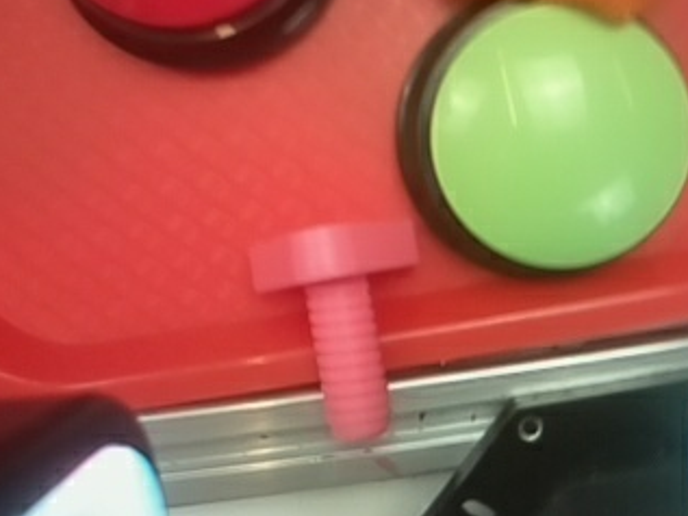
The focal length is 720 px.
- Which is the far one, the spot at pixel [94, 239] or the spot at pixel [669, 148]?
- The spot at pixel [94, 239]
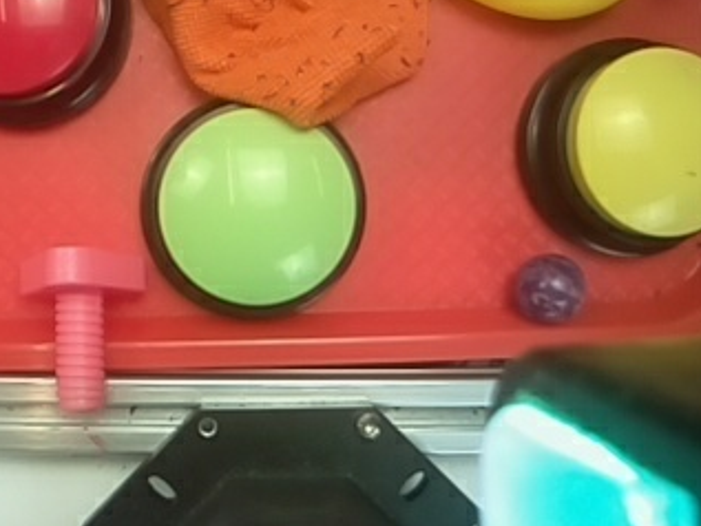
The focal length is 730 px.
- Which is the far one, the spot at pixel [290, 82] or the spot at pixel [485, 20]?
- The spot at pixel [485, 20]
